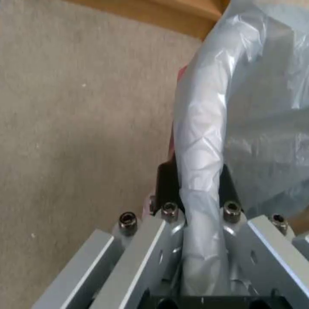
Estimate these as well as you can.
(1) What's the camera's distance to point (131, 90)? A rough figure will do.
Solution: 0.40 m or so.
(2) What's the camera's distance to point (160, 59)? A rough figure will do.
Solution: 0.43 m or so.
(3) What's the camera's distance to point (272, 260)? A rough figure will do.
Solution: 0.07 m or so.
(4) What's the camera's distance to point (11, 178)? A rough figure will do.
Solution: 0.31 m or so.
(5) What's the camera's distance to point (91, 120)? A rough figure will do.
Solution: 0.37 m or so.
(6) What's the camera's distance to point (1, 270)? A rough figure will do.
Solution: 0.28 m or so.
